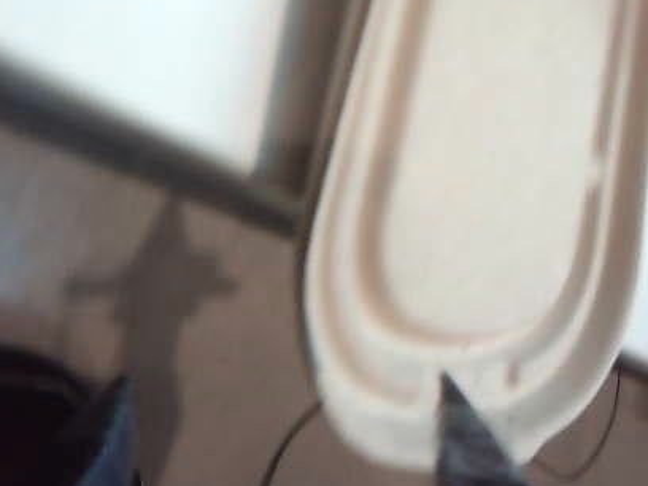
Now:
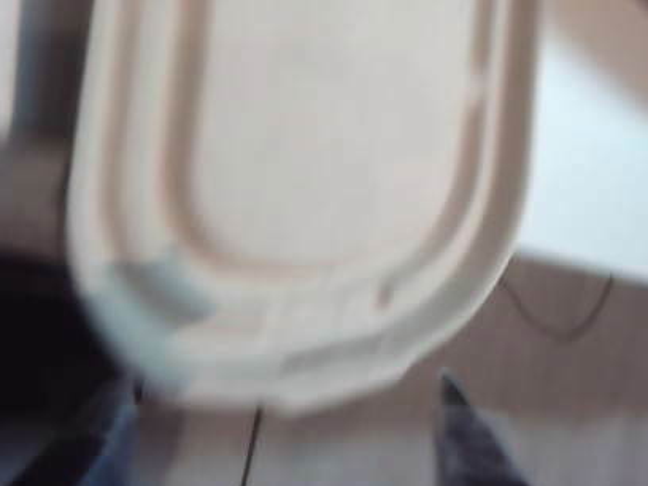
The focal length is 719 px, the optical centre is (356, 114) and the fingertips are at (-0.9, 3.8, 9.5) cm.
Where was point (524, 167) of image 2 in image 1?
[635, 256]
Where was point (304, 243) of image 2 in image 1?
[453, 312]
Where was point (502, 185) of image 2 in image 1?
[612, 273]
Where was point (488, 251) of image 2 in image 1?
[600, 340]
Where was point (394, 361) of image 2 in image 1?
[523, 442]
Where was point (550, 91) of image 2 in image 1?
out of view
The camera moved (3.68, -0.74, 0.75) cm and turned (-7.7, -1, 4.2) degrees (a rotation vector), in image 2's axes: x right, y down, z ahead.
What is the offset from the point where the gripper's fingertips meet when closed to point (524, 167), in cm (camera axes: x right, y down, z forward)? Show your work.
In image 1: (635, 256)
Lens distortion: small
With the camera's turn undone = (635, 256) rotated by (7.7, 1, -4.2) degrees = (651, 137)
Parallax in x = 651 - 524 = 127 px
Pixels from centre = 651 - 356 = 295 px
Depth = (focal length * move right - pixels from centre * move ahead) / parallax = (719 * 3.68 - 295 * 0.75) / 127 = (2645.92 - 221.25) / 127 = 2424.67 / 127 = 19.1 cm
Right of the camera = (x - centre x) * depth / focal length = (524 - 356) * 19.1 / 719 = 4.5 cm
Down from the camera = (y - centre y) * depth / focal length = (167 - 114) * 19.1 / 719 = 1.4 cm
From the fingertips = (right, down, depth) - fingertips = (4.5, 1.4, 19.1) - (-0.9, 3.8, 9.5) = (5.4, -2.4, 9.6) cm
Between the fingers? no
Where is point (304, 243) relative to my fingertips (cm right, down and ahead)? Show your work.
In image 1: (453, 312)
Lens distortion: small
With the camera's turn undone = (453, 312) rotated by (7.7, 1, -4.2) degrees = (473, 204)
Parallax in x = 473 - 304 = 169 px
Pixels from centre = 473 - 356 = 117 px
Depth = (focal length * move right - pixels from centre * move ahead) / parallax = (719 * 3.68 - 117 * 0.75) / 169 = (2645.92 - 87.75) / 169 = 2558.17 / 169 = 15.1 cm
Right of the camera = (x - centre x) * depth / focal length = (304 - 356) * 15.1 / 719 = -1.1 cm
Down from the camera = (y - centre y) * depth / focal length = (243 - 114) * 15.1 / 719 = 2.7 cm
From the fingertips = (right, down, depth) - fingertips = (-1.1, 2.7, 15.1) - (-0.9, 3.8, 9.5) = (-0.2, -1.1, 5.6) cm
Between the fingers? no
